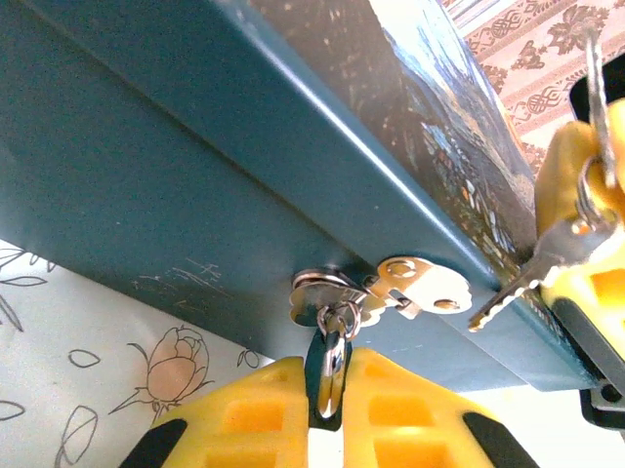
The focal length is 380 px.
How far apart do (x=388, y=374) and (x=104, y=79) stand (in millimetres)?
71

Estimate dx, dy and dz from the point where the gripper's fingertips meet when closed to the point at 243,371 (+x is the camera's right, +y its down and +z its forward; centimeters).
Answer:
(-2.3, 0.6, 1.7)

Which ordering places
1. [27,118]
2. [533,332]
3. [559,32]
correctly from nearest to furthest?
1. [27,118]
2. [533,332]
3. [559,32]

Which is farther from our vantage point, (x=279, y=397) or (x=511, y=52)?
(x=511, y=52)

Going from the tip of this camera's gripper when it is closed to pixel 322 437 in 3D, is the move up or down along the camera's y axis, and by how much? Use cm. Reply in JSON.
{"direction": "down", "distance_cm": 3.1}

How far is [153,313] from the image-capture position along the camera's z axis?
9.6 centimetres

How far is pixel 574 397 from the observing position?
0.387 metres

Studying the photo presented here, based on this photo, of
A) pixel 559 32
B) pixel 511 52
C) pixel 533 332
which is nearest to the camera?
pixel 533 332

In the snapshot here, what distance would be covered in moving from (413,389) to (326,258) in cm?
3.0

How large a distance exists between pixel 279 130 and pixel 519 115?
0.658 m

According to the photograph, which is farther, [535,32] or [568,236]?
[535,32]

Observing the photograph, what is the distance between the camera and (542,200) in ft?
0.265

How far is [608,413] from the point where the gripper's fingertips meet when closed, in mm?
102

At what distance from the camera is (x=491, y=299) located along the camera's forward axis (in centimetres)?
6.6

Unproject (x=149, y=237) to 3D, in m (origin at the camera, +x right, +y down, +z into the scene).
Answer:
(-0.032, 0.001, 0.073)

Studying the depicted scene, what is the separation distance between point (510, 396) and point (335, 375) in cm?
23.9

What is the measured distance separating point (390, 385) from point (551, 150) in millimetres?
58

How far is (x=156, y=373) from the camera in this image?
91 mm

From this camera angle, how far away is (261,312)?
0.311 ft

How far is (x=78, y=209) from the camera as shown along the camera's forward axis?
67mm

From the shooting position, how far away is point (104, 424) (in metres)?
0.079

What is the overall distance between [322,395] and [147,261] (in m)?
0.045

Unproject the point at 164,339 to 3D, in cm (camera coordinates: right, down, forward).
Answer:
(-3.8, 2.7, 9.6)

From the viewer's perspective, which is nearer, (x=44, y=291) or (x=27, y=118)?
(x=27, y=118)

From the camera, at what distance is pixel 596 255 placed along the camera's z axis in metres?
0.066

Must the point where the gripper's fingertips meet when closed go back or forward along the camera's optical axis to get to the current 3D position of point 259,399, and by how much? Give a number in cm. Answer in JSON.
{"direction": "back", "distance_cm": 2.3}

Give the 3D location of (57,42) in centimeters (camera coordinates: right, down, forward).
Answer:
(-3.0, -2.2, 4.3)
